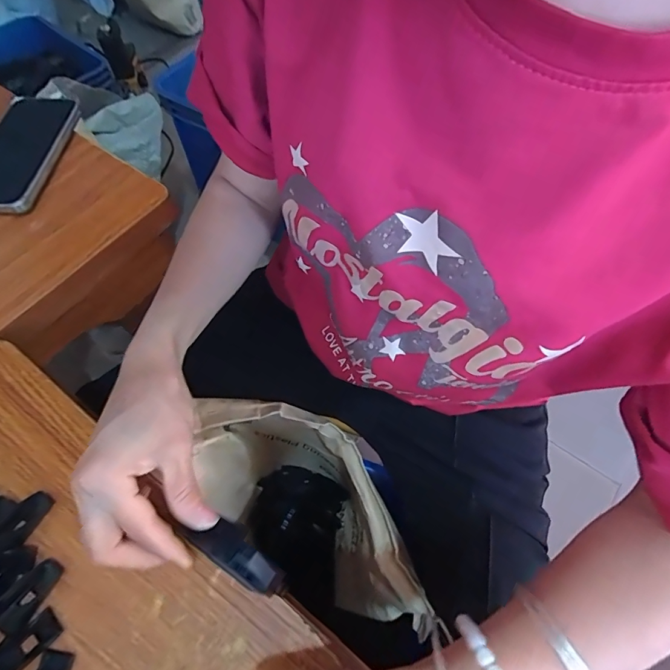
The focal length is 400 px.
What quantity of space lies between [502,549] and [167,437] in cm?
32.8

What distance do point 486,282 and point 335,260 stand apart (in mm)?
120

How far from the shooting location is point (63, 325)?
0.397 metres

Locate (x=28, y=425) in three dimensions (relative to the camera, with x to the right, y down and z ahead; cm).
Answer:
(-23.1, 6.8, 29.9)

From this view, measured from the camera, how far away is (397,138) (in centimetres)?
19.0

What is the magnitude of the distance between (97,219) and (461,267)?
36.7 cm

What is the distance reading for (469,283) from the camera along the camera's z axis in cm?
21.4

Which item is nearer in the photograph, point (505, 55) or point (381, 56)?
point (505, 55)

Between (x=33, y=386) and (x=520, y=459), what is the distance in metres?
0.443

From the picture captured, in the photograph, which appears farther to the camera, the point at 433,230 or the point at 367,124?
the point at 433,230

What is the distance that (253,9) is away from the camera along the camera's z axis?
196 millimetres

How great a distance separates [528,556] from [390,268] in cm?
32.7

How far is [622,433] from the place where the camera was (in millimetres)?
903

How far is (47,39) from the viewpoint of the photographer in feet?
3.512

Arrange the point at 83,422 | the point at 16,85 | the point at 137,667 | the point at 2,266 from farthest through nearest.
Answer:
the point at 16,85 → the point at 2,266 → the point at 83,422 → the point at 137,667

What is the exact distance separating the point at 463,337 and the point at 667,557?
15.5 cm

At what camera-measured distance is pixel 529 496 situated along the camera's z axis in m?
0.402

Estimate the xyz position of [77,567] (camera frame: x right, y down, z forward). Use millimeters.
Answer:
(-167, 150, 258)

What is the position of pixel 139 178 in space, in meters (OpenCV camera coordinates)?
(-0.204, -0.164, 0.417)

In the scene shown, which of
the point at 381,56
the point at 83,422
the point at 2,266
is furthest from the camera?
the point at 2,266

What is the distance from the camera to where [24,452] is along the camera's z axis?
29.1 centimetres

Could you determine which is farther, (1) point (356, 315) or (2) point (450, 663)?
(1) point (356, 315)

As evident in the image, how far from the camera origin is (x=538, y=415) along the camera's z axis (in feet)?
1.356
